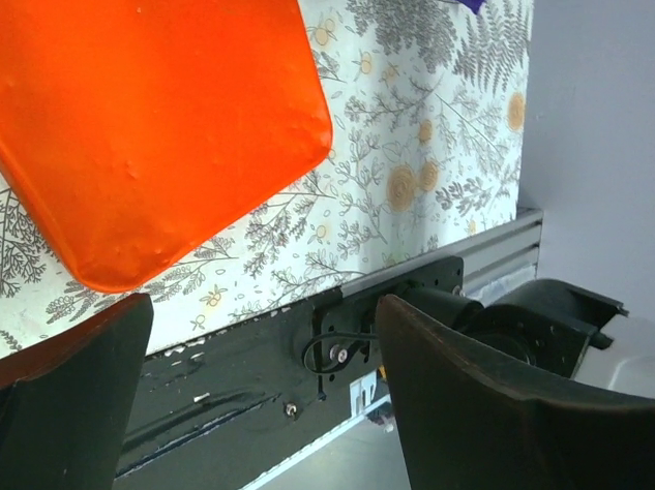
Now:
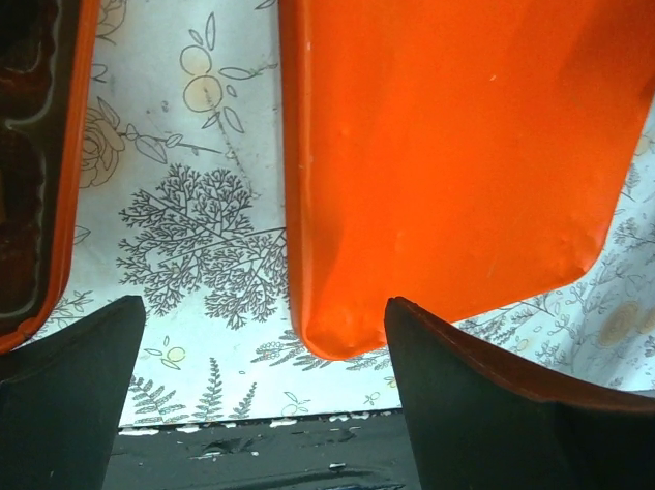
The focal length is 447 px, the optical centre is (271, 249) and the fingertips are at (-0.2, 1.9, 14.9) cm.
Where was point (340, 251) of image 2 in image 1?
[73, 192]
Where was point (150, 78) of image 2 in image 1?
out of view
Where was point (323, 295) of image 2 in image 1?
[77, 235]
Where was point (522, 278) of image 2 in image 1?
[274, 169]
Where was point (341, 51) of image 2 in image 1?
out of view
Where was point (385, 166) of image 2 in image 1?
[75, 106]
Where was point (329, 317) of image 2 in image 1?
[97, 254]
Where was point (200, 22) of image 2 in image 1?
out of view
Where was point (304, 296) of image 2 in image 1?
[58, 242]
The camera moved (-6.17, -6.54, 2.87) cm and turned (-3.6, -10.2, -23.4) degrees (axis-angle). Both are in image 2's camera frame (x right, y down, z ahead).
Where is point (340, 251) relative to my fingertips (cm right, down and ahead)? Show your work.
Same point in image 1: (73, 192)
Lens distortion: small
Corrected for the turn = (73, 192) rotated by (3.6, 10.2, 23.4) degrees = (200, 112)
Parallax in x = 200 - 340 = -140 px
Pixels from centre = 200 - 271 = -71 px
Depth = (focal length * move right - pixels from centre * move ahead) / parallax = (447 * (-6.17) - (-71) * 2.87) / (-140) = (-2757.99 - (-203.77)) / (-140) = -2554.22 / (-140) = 18.2 cm
Right of the camera = (x - centre x) * depth / focal length = (340 - 271) * 18.2 / 447 = 2.8 cm
Down from the camera = (y - centre y) * depth / focal length = (251 - 249) * 18.2 / 447 = 0.1 cm
From the fingertips = (right, down, depth) - fingertips = (2.8, 0.1, 18.2) - (-0.2, 1.9, 14.9) = (3.0, -1.8, 3.3) cm
Between the fingers? no
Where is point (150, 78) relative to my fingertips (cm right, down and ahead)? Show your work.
Same point in image 1: out of view, so can't triangulate
Depth by eye ≈ 13.3 cm
Right of the camera = (x - centre x) * depth / focal length = (150 - 271) * 13.3 / 447 = -3.6 cm
Down from the camera = (y - centre y) * depth / focal length = (78 - 249) * 13.3 / 447 = -5.1 cm
From the fingertips = (right, down, depth) - fingertips = (-3.6, -5.1, 13.3) - (-0.2, 1.9, 14.9) = (-3.4, -7.0, -1.6) cm
Between the fingers? no
